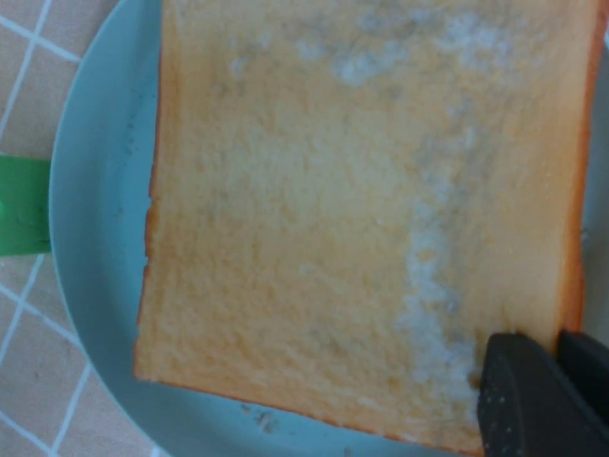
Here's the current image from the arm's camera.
How far would I have to move to get from the spot at pixel (354, 63) to the spot at pixel (270, 244) in a straight line, in centimetres? Answer in JSON.

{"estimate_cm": 4.3}

camera to the spot at pixel (486, 390) distance pls
Report lengths in centimetres. Answer in JSON.

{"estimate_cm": 11.3}

Does the mint-green empty plate at (96, 253) sit beyond the 30 centimeters mark from the camera? Answer in JSON.

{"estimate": false}

How far back from the lens is the spot at pixel (354, 67), in centimetres? Answer in JSON.

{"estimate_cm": 11.9}

What depth would a depth sensor at the camera report for the spot at pixel (334, 437), in centimetres? Answer in JSON.

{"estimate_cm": 18.7}

Let me know the depth of the spot at pixel (79, 24). Report lengths in centimetres. Answer in JSON.

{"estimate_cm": 22.7}

depth from camera for the spot at pixel (270, 244)
Report lengths in centimetres. Answer in JSON.

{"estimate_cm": 12.7}

depth from camera for the spot at pixel (354, 63)
Report lengths in centimetres. Answer in JSON.

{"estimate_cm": 11.9}

